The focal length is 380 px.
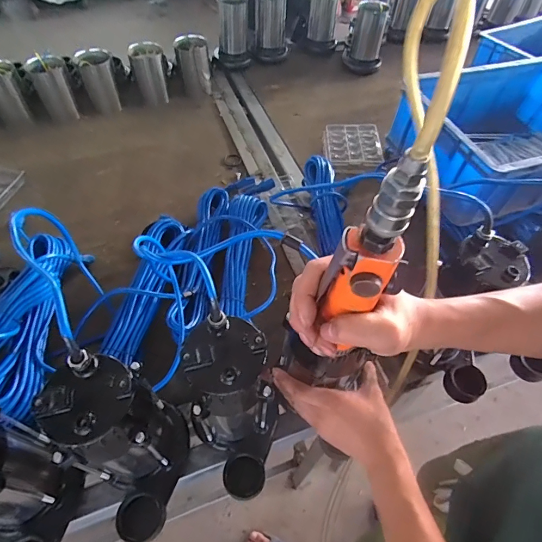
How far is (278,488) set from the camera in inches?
47.96

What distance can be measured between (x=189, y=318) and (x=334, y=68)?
1.042 meters

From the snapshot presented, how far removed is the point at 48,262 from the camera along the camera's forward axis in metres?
0.642

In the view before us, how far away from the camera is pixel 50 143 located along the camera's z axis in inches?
39.47

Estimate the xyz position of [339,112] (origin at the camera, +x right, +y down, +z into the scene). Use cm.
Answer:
(20.1, -46.1, 111.0)

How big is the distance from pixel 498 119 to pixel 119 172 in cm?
92.6

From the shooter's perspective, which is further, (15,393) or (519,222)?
(519,222)

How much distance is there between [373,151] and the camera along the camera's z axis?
0.952 metres

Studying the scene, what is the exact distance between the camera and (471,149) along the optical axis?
671 mm

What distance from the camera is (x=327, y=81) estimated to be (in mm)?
1210

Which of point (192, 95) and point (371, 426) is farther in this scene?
point (192, 95)

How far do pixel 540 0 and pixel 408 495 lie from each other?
6.344 ft

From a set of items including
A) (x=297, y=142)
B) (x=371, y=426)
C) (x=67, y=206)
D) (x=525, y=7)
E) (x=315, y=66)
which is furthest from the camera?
(x=525, y=7)

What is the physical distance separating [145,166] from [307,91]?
22.19 inches

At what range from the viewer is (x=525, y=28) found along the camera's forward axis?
3.916ft

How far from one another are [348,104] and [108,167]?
2.311 feet

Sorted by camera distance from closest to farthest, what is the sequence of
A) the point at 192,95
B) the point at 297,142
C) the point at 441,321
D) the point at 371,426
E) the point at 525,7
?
the point at 441,321 < the point at 371,426 < the point at 297,142 < the point at 192,95 < the point at 525,7

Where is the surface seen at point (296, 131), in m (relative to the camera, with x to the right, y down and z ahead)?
(0.070, -0.380, 1.037)

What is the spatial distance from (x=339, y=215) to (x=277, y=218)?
0.131 meters

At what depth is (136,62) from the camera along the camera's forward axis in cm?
103.4

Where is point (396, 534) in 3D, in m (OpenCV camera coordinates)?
(0.116, 0.242, 0.350)

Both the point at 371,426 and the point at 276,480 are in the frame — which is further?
the point at 276,480

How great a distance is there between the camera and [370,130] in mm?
1005
